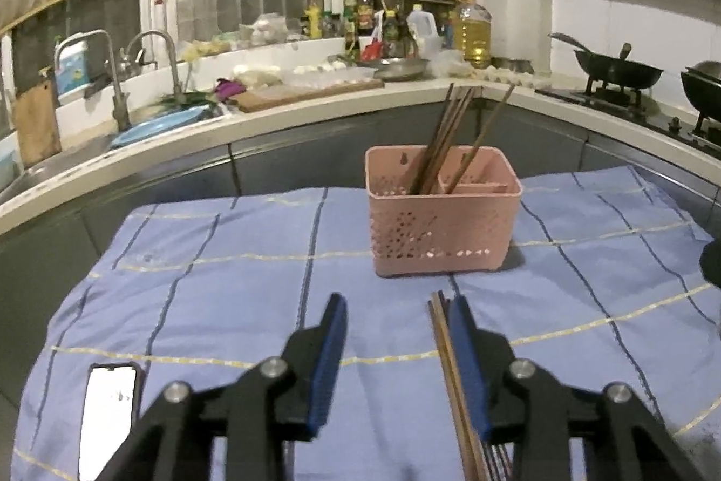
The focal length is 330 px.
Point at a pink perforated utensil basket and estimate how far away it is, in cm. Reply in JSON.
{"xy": [459, 231], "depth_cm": 34.8}
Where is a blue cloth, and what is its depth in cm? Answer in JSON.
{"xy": [198, 290], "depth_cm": 33.3}
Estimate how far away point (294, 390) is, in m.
0.071
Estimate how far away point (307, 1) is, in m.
1.168
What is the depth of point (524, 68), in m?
1.145
